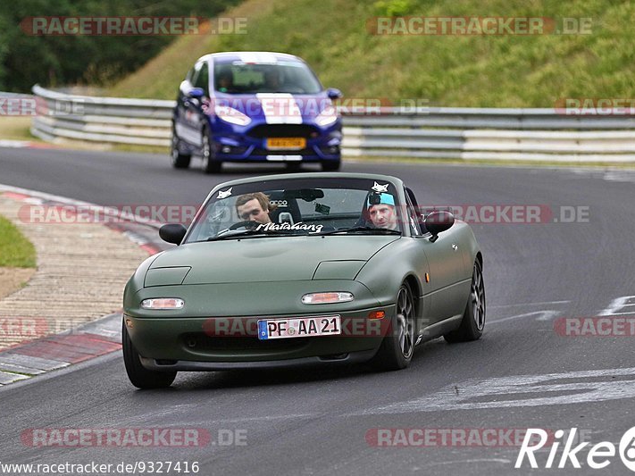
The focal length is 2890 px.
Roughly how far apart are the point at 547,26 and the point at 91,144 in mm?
11388

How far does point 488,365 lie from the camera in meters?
17.4

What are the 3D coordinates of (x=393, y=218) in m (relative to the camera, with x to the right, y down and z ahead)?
(0.50, -0.13, 18.84)

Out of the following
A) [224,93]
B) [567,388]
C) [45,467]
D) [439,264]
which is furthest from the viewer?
[224,93]

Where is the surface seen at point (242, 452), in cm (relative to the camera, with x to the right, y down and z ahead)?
(-34, 96, 1295)

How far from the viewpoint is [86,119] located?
61.7 metres

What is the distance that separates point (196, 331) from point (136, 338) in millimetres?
577

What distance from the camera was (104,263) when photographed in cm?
2848

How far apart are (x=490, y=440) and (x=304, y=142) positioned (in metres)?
31.0

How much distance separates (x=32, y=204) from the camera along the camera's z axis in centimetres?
3744

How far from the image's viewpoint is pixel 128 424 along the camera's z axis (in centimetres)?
1491

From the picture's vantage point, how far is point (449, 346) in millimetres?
19766

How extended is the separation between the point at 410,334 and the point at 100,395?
1.93 meters

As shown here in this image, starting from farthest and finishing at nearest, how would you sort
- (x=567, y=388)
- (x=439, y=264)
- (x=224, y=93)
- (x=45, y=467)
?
(x=224, y=93) > (x=439, y=264) > (x=567, y=388) > (x=45, y=467)

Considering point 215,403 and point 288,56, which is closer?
point 215,403

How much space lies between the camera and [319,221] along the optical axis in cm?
1864

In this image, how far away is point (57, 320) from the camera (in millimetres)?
22921

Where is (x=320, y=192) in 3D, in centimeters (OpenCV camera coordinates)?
(2, -30, 1906)

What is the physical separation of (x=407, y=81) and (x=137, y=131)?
8722 mm

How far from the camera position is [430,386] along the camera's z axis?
52.2 ft

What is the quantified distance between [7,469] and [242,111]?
1241 inches

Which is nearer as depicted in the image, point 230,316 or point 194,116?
point 230,316

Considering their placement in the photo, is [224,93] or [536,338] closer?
[536,338]
